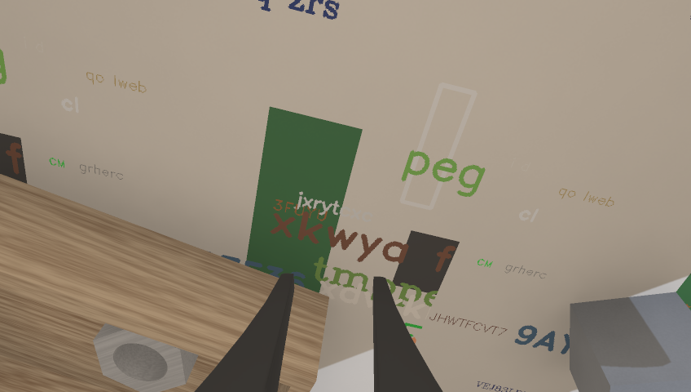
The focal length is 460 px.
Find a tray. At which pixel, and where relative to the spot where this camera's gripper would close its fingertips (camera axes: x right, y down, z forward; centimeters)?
[125, 295], offset (-7.5, 1.0, 3.0)

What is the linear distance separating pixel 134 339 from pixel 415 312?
0.123 metres

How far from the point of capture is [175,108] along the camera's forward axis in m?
0.169

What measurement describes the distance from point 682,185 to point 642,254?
3.2 centimetres

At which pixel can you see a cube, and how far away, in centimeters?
(632, 345), 17.6 centimeters

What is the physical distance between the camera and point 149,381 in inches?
8.32

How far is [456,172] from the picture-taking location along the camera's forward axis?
173mm

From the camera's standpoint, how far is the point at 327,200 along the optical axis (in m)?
0.184

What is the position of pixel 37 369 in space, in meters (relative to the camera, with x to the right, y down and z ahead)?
(-0.162, 0.091, 0.243)

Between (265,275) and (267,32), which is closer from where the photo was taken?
(267,32)

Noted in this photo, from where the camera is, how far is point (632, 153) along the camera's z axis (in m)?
0.164

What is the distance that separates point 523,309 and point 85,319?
0.205 m

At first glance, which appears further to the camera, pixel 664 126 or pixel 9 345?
pixel 9 345

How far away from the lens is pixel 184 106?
0.169m

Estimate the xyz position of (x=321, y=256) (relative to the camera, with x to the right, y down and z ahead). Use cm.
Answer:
(-1.0, 2.6, 19.8)

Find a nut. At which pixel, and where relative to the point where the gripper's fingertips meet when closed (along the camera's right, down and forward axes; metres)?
(142,360), offset (-0.093, 0.052, 0.083)

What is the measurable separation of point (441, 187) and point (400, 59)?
0.169 ft

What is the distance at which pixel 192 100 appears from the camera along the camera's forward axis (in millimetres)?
167

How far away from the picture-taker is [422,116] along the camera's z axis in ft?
0.537

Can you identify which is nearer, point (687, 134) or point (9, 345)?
point (687, 134)
